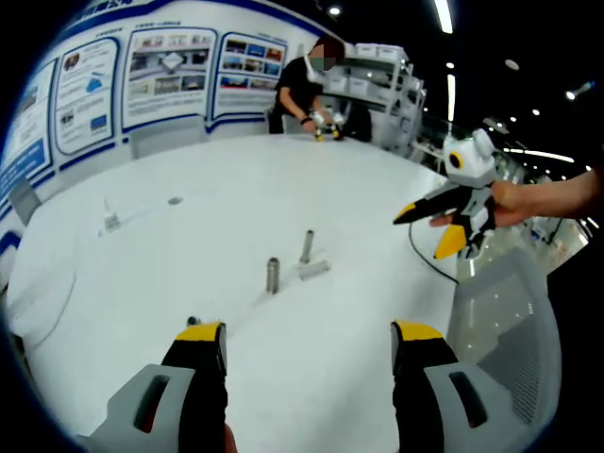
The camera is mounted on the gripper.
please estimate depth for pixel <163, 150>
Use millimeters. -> 747 millimeters
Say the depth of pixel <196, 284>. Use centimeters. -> 24.3 centimeters
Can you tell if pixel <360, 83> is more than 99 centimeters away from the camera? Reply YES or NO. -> YES
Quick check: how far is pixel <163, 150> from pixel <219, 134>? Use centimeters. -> 143.5 centimeters
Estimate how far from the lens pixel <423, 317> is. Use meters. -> 0.249 meters
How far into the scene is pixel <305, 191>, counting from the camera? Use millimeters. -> 536 millimeters
